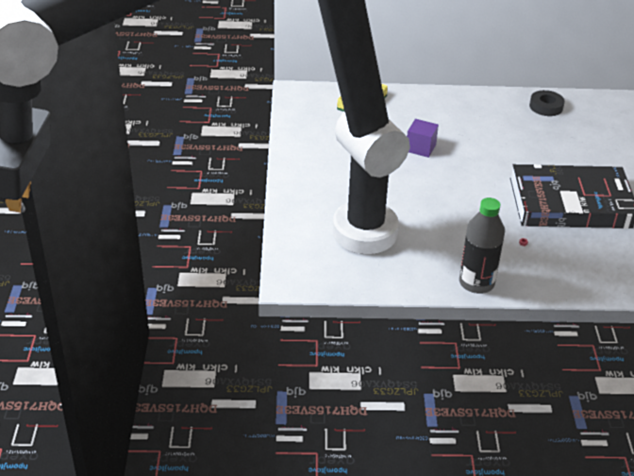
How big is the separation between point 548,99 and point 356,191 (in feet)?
1.98

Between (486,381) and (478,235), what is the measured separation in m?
1.00

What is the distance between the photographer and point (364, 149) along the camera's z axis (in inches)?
59.29

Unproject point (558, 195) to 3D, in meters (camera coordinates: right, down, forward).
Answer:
(0.413, -0.074, 1.725)

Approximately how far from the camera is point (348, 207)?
1.63 metres

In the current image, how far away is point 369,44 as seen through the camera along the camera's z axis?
1.41 metres

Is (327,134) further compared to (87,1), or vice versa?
(327,134)

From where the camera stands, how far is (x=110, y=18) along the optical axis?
118.1 cm

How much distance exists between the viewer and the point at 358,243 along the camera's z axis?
5.328 ft

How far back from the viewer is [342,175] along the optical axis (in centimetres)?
180.4

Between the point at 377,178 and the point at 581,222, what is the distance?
38.3cm

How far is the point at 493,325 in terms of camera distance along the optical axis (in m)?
2.58

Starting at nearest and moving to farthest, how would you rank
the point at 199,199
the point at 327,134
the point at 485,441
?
the point at 327,134 → the point at 485,441 → the point at 199,199

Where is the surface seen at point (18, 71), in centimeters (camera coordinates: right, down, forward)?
(-33.5, -18.7, 114.2)

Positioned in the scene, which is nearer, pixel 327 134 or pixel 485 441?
pixel 327 134

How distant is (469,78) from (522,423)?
83.1 cm

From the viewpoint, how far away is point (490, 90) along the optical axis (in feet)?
6.68

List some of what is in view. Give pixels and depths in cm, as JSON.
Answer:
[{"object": "book", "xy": [574, 196], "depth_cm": 172.2}, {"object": "block", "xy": [422, 137], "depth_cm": 183.1}, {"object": "bottle", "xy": [482, 248], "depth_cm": 151.8}]
